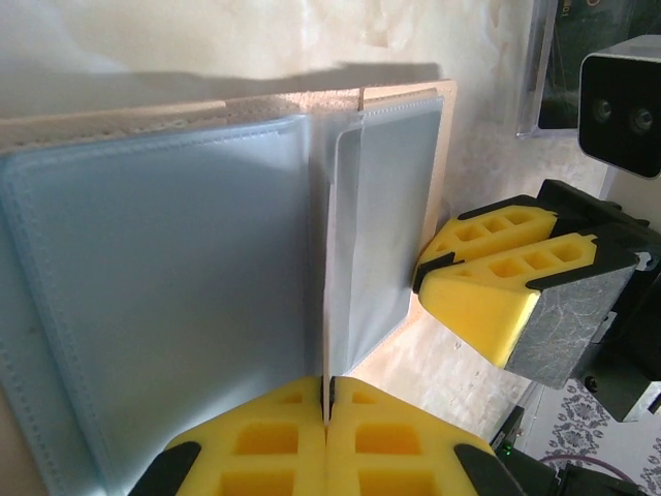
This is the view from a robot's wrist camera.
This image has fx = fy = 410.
How much distance separates the camera from the point at (x=292, y=395) in centimeters? Answer in a sentence.
Answer:
The depth of the point at (x=292, y=395) is 8.1 centimeters.
How distant is the point at (x=25, y=448) from the point at (x=186, y=23) in centimeters? Answer in a sentence.
Answer:
The distance from the point at (x=186, y=23) to the point at (x=25, y=448) is 8.3 centimeters.
For this image, determine the depth of the point at (x=85, y=253). (Unit: centimeters) Answer in a sentence.
Answer:
The point at (x=85, y=253) lies at roughly 6.6 centimeters from the camera.
In three-dimensional space, how far apart are the point at (x=301, y=75) and the point at (x=292, y=395) in centimeters? Answer in a sentence.
Answer:
The estimated distance from the point at (x=292, y=395) to the point at (x=301, y=75) is 7.5 centimeters.
